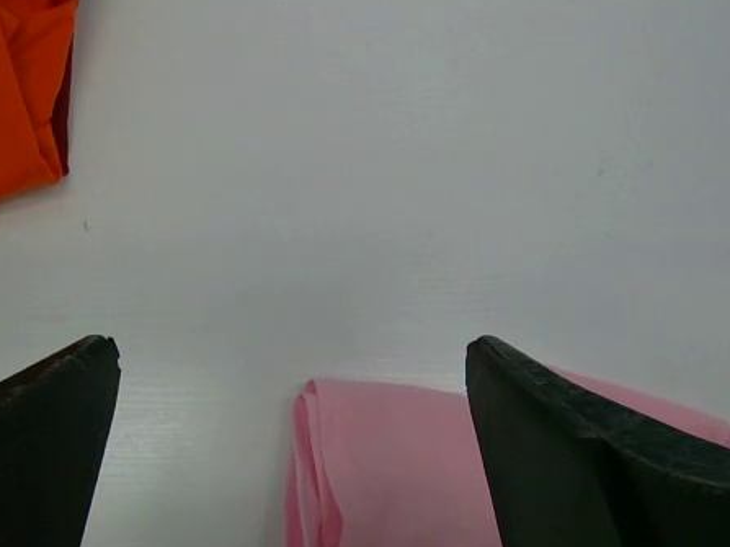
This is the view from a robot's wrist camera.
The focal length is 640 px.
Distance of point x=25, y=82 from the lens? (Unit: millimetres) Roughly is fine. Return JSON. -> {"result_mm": 366}
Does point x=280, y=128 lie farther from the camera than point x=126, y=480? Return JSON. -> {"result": true}
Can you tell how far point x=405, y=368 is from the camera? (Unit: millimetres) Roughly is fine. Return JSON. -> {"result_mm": 405}
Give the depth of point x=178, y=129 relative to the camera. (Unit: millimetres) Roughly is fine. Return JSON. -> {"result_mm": 417}
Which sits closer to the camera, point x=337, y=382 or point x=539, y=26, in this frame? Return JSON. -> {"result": "point x=337, y=382"}
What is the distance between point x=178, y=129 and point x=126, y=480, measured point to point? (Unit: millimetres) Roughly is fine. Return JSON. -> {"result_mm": 223}
